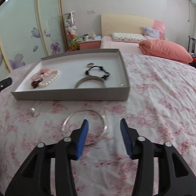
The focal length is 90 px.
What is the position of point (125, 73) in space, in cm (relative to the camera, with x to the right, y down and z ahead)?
(6.0, -5.4, 19.5)

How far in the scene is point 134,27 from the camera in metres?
1.49

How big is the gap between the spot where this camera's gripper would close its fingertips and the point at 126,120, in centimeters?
4.2

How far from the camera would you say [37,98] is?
7.52 inches

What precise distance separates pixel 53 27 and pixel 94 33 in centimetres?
91.4

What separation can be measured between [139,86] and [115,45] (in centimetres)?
136.2

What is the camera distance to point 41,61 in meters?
0.33

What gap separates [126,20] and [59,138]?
7.317ft

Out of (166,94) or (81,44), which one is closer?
(166,94)

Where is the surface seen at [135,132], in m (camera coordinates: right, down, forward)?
(0.037, 0.035, 0.083)

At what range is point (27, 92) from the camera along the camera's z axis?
176 millimetres

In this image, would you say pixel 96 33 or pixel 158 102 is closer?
pixel 158 102

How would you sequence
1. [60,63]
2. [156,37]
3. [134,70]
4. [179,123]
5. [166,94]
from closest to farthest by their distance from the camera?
1. [179,123]
2. [166,94]
3. [134,70]
4. [60,63]
5. [156,37]

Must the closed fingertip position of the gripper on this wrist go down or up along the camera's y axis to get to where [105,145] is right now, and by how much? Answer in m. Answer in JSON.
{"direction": "down", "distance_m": 0.034}

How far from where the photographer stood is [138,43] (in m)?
1.36

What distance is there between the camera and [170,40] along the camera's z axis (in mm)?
1501

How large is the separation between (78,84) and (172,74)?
0.977 ft

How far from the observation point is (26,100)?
20.6 cm

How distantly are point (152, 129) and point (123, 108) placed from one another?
66 millimetres

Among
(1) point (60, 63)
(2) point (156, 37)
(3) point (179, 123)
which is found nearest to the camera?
(3) point (179, 123)

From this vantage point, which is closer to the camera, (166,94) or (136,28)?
(166,94)

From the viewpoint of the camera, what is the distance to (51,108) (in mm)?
180

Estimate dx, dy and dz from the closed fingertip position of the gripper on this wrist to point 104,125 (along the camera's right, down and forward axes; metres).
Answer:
(0.001, 0.009, 0.018)

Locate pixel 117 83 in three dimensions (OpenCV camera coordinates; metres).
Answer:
(0.045, -0.034, 0.210)

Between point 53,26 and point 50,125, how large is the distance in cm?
201.8

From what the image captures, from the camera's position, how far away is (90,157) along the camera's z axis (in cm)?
11.3

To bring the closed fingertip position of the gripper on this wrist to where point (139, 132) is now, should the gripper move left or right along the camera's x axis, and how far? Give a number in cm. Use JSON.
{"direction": "right", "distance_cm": 5.5}
